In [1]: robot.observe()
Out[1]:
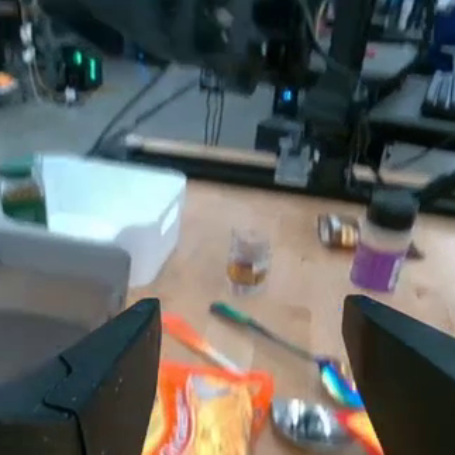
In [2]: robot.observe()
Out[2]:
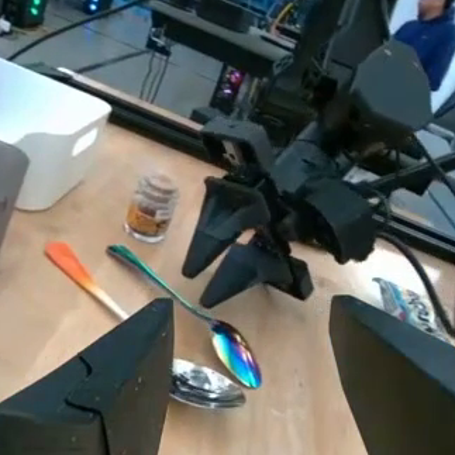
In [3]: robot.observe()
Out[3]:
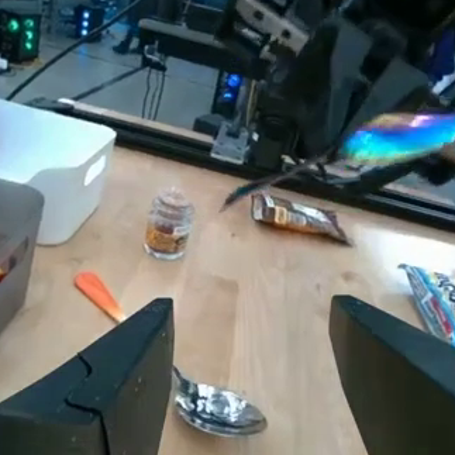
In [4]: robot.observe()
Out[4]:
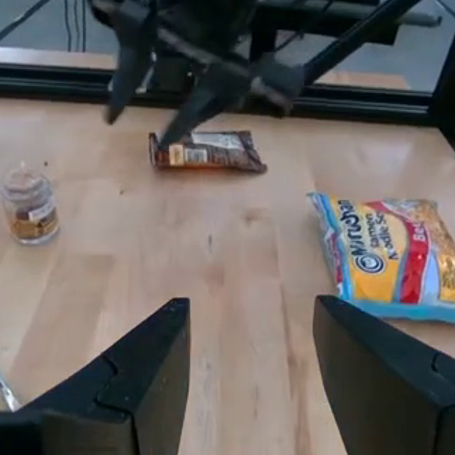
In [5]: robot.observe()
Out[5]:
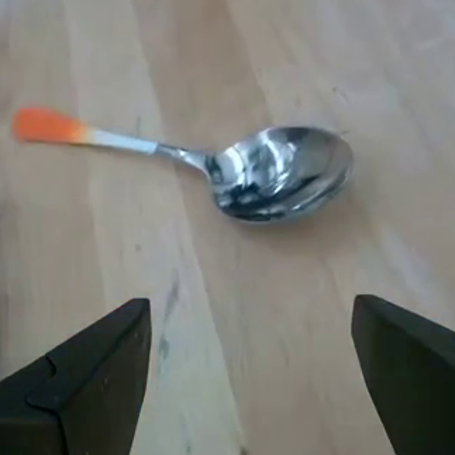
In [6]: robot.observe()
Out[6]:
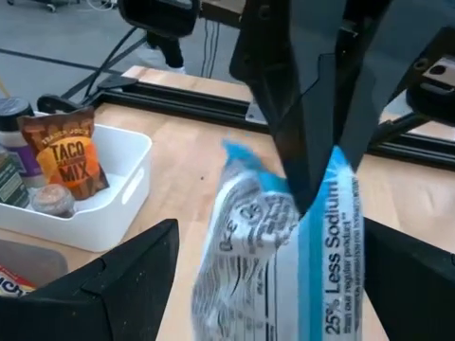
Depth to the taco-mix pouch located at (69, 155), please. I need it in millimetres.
354
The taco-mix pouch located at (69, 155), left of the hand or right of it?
left
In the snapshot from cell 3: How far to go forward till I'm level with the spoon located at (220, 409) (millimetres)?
122
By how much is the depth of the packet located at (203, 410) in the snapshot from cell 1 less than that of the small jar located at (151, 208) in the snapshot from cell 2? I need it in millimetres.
116
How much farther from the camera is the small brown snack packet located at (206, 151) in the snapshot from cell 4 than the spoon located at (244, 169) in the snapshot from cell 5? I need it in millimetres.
321
